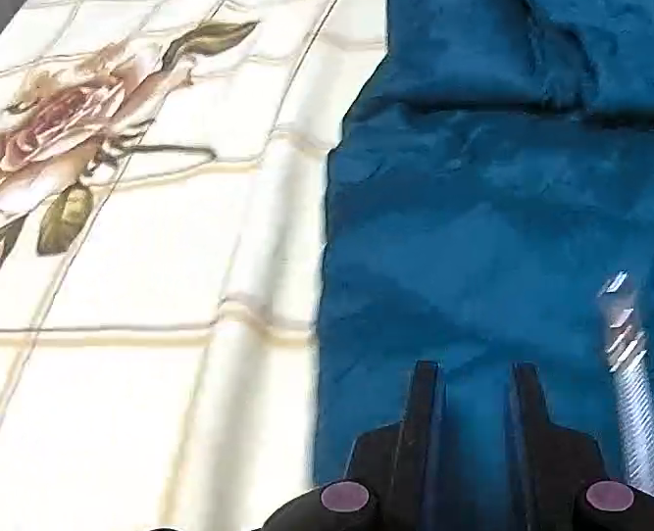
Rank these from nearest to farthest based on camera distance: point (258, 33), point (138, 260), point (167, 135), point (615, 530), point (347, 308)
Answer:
point (615, 530), point (347, 308), point (138, 260), point (167, 135), point (258, 33)

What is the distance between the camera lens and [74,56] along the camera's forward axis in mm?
502

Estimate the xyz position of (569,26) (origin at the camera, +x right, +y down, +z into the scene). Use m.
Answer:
(0.091, -0.094, 0.209)

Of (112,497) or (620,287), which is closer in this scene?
(620,287)

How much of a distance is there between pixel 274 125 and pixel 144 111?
0.124 m

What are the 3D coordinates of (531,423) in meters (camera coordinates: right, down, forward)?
(0.032, 0.026, 0.090)

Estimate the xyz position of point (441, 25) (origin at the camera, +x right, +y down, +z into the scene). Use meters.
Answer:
(0.047, -0.106, 0.248)

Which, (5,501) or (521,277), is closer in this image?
(521,277)

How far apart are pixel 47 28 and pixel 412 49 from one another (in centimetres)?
47.6

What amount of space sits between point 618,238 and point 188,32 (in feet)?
1.242

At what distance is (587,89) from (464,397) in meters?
0.128

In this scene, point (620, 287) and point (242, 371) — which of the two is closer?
point (620, 287)

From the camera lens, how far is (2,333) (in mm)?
276

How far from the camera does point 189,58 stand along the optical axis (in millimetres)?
405

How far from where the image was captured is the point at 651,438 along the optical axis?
0.127 metres

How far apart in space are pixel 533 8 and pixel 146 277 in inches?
7.99

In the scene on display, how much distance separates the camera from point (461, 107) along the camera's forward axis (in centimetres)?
23.3

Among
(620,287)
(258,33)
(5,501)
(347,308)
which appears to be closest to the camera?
(620,287)

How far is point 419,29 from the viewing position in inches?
10.03

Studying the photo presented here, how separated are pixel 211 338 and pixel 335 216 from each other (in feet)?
0.216

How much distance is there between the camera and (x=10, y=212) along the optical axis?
355 millimetres

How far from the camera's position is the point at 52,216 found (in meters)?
0.330

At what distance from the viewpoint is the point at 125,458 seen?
0.203m
